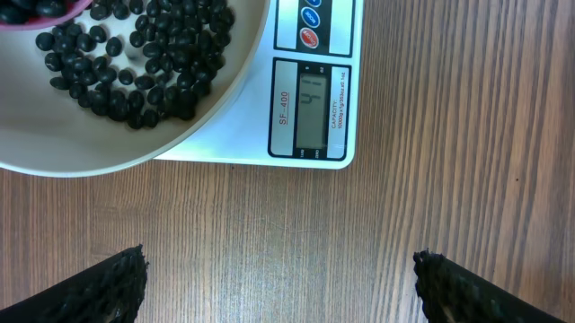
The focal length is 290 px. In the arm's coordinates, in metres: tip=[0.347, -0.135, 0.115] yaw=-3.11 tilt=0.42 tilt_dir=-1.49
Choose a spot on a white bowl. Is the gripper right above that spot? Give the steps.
White bowl: pixel (60, 142)
Spot straight below the gripper: (290, 201)
Offset right in the picture ≈ -0.120 m
Offset up in the picture ≈ 0.041 m
Picture right, in the arm's axes = (cos(yaw), sin(yaw)) = (cos(-3.11), sin(-3.11)) = (-1.000, -0.032)
Picture up, in the arm's axes = (-sin(yaw), cos(yaw)) = (0.032, -1.000)
Move = offset right * picture right + offset up * picture up = -0.120 * (-1.000, -0.032) + 0.041 * (0.032, -1.000) = (0.121, -0.037) m
New position = tip + move = (0.347, -0.135) + (0.121, -0.037) = (0.468, -0.172) m
Length of the move = sqrt(0.121^2 + (-0.037)^2) = 0.127 m
Lined up (within 0.02 m)? 0.127 >= 0.02, so no
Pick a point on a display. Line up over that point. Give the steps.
Display: pixel (310, 135)
Spot straight below the gripper: (290, 201)
Offset right in the picture ≈ 0.014 m
Offset up in the picture ≈ 0.049 m
Picture right, in the arm's axes = (cos(yaw), sin(yaw)) = (cos(-3.11), sin(-3.11)) = (-1.000, -0.032)
Picture up, in the arm's axes = (-sin(yaw), cos(yaw)) = (0.032, -1.000)
Move = offset right * picture right + offset up * picture up = 0.014 * (-1.000, -0.032) + 0.049 * (0.032, -1.000) = (-0.012, -0.049) m
New position = tip + move = (0.347, -0.135) + (-0.012, -0.049) = (0.335, -0.184) m
Length of the move = sqrt((-0.012)^2 + (-0.049)^2) = 0.050 m
Lined up before moving (within 0.02 m)? 0.050 >= 0.02, so no
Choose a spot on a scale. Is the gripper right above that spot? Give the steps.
Scale: pixel (286, 126)
Spot straight below the gripper: (290, 201)
Offset right in the picture ≈ -0.003 m
Offset up in the picture ≈ 0.055 m
Picture right, in the arm's axes = (cos(yaw), sin(yaw)) = (cos(-3.11), sin(-3.11)) = (-1.000, -0.032)
Picture up, in the arm's axes = (-sin(yaw), cos(yaw)) = (0.032, -1.000)
Move = offset right * picture right + offset up * picture up = -0.003 * (-1.000, -0.032) + 0.055 * (0.032, -1.000) = (0.005, -0.055) m
New position = tip + move = (0.347, -0.135) + (0.005, -0.055) = (0.352, -0.190) m
Length of the move = sqrt(0.005^2 + (-0.055)^2) = 0.055 m
Lined up (within 0.02 m)? 0.055 >= 0.02, so no
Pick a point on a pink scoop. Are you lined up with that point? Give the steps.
Pink scoop: pixel (40, 22)
Spot straight below the gripper: (290, 201)
Offset right in the picture ≈ -0.147 m
Offset up in the picture ≈ 0.111 m
Picture right, in the arm's axes = (cos(yaw), sin(yaw)) = (cos(-3.11), sin(-3.11)) = (-1.000, -0.032)
Picture up, in the arm's axes = (-sin(yaw), cos(yaw)) = (0.032, -1.000)
Move = offset right * picture right + offset up * picture up = -0.147 * (-1.000, -0.032) + 0.111 * (0.032, -1.000) = (0.151, -0.106) m
New position = tip + move = (0.347, -0.135) + (0.151, -0.106) = (0.498, -0.241) m
Length of the move = sqrt(0.151^2 + (-0.106)^2) = 0.184 m
Lined up (within 0.02 m)? 0.184 >= 0.02, so no
